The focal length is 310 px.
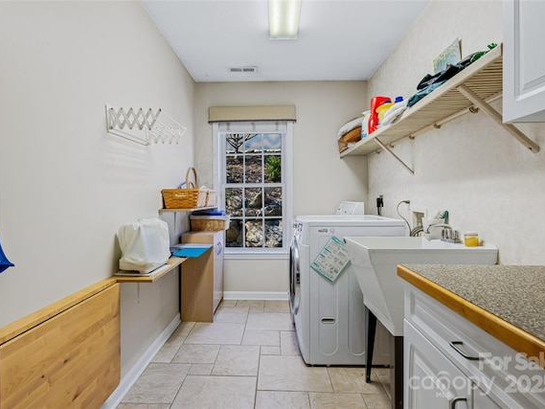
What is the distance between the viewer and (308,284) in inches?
90.4

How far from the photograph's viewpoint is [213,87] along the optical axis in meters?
3.73

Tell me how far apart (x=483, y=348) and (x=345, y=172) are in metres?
3.10

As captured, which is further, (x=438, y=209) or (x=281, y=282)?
(x=281, y=282)

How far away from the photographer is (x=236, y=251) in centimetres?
382

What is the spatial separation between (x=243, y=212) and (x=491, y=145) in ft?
9.15

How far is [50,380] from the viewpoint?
1143 millimetres

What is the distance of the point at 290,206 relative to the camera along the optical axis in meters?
3.75

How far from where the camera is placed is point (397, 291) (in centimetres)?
158

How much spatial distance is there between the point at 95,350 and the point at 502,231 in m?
1.97

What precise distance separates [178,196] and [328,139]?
6.46ft

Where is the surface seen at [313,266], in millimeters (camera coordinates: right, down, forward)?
(298, 451, 2279)

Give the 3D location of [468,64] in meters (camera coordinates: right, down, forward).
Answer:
(0.80, -0.57, 1.29)

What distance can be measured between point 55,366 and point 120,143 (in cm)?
121

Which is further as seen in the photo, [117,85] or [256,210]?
[256,210]

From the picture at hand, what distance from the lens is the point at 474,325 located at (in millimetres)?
731

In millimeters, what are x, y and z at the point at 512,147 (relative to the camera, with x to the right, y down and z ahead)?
(1077, -253, 1414)

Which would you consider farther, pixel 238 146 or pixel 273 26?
pixel 238 146

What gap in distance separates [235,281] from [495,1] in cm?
332

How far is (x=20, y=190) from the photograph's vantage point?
3.67 ft

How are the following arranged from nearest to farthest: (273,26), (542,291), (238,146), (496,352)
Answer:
(496,352) < (542,291) < (273,26) < (238,146)

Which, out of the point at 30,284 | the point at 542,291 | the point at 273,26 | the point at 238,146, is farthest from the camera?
the point at 238,146

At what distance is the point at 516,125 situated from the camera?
1.39m
